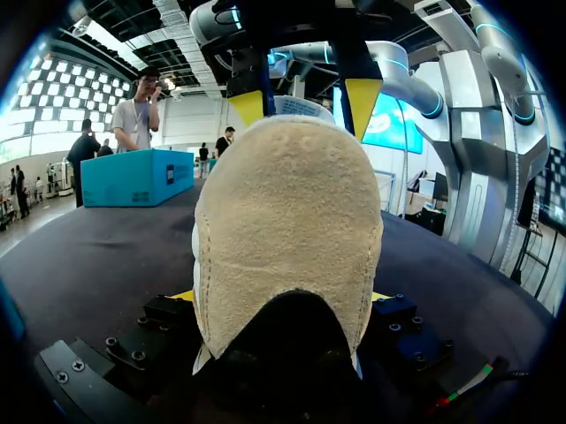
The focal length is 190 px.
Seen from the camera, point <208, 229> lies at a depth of 0.2 ft.
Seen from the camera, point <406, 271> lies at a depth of 0.6 ft.
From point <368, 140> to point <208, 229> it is 6.7 ft.
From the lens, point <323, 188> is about 0.2 ft away.
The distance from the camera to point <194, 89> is 16.2 ft.
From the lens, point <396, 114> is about 4.7 ft away.
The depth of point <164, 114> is 17.1 ft.
